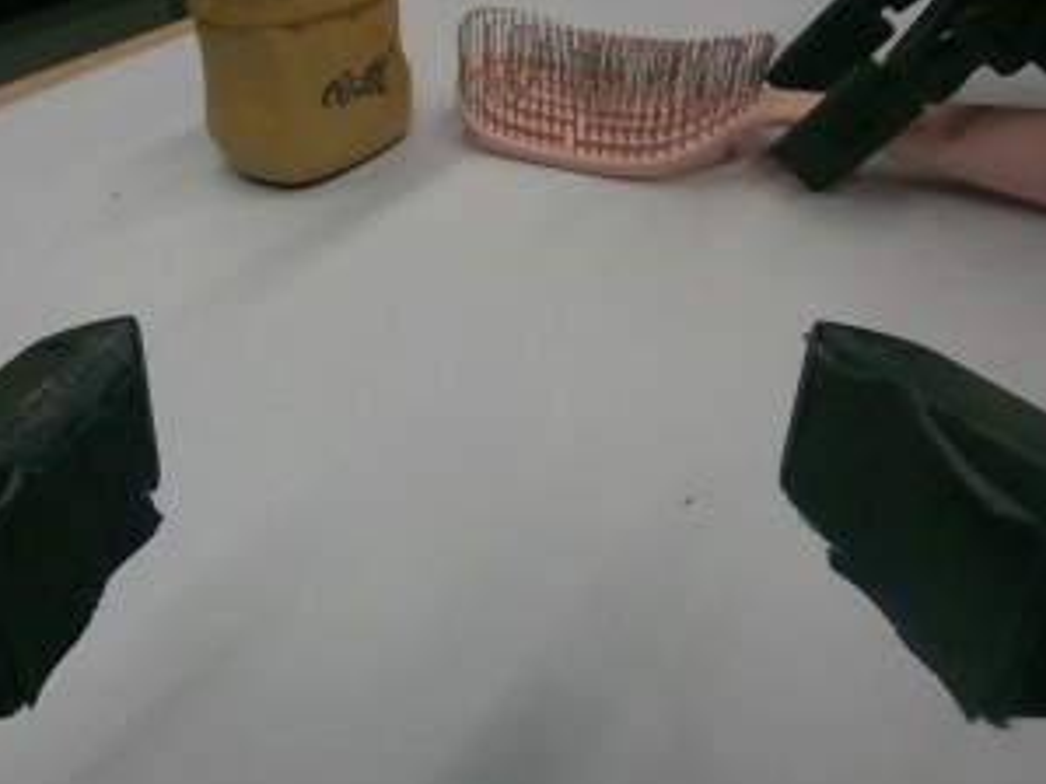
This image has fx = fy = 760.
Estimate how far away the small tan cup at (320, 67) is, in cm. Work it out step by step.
Real size ≈ 7.5 cm
Edge pixels: (204, 83), (402, 57)
Size in the image = √((402 - 204)² + (83 - 57)²) = 200 px
Distance = focal length × real size / size in the image = 760 × 7.5 / 200 = 28.5 cm
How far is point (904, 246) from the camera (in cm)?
23.4
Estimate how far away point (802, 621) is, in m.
0.146
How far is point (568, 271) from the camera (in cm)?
24.0
